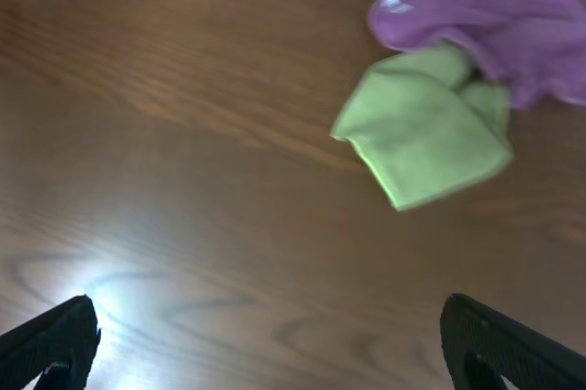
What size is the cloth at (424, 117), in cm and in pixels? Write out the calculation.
True size ≈ 18.7 cm
Edges: (377, 62), (479, 181)
Size in pixels = sqrt((479 - 377)^2 + (181 - 62)^2) = 157 px
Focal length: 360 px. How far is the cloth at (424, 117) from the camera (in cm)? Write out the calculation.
Distance from the camera = focal length * true size / size in pixels = 360 * 18.7 / 157 = 42.9 cm
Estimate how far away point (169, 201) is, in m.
0.43
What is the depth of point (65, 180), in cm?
42.4
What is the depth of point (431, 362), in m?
0.44
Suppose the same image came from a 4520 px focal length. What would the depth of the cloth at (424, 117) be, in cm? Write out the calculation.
Distance from the camera = focal length * true size / size in pixels = 4520 * 18.7 / 157 = 538.4 cm
